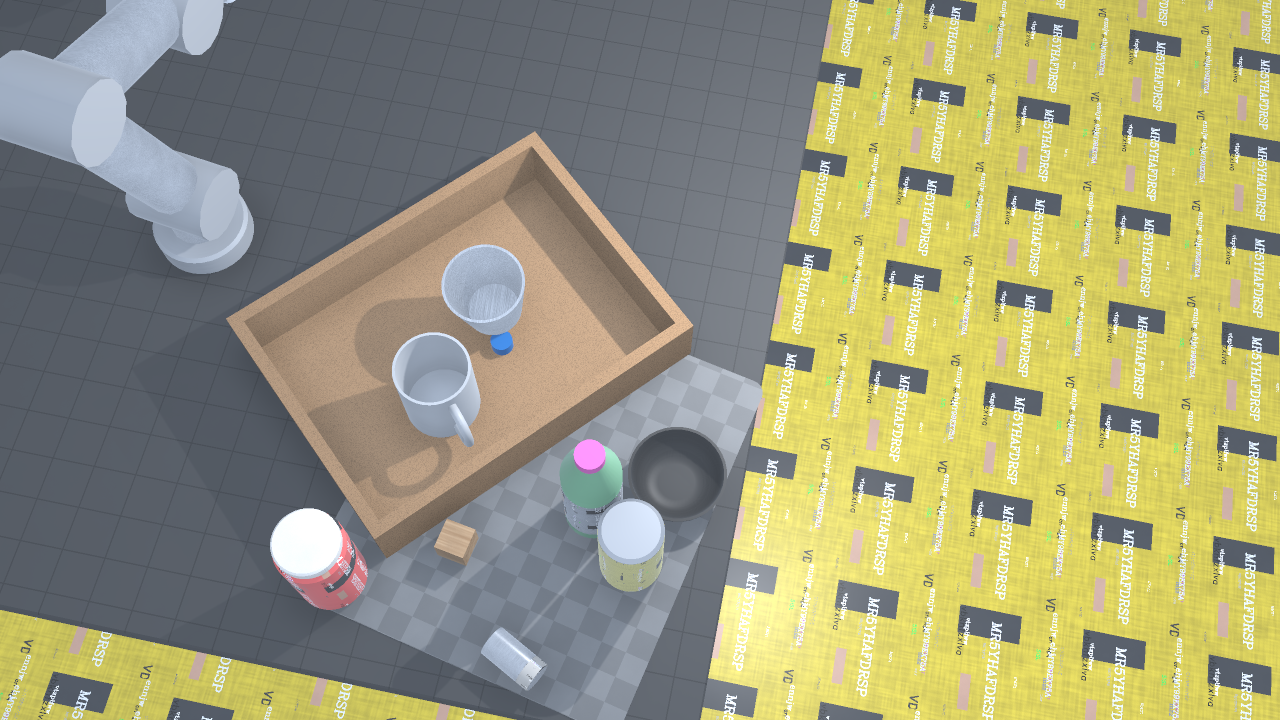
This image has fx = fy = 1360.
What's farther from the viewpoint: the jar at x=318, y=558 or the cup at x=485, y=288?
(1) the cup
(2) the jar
(1) the cup
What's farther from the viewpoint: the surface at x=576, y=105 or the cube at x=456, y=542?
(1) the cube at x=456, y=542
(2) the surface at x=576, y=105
(2) the surface at x=576, y=105
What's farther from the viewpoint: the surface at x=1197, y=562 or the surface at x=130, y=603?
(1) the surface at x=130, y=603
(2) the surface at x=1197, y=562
(2) the surface at x=1197, y=562
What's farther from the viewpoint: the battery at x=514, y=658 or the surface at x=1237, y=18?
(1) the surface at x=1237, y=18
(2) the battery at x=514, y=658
(1) the surface at x=1237, y=18
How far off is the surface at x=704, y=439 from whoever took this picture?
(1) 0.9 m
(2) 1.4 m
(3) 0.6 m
(2) 1.4 m
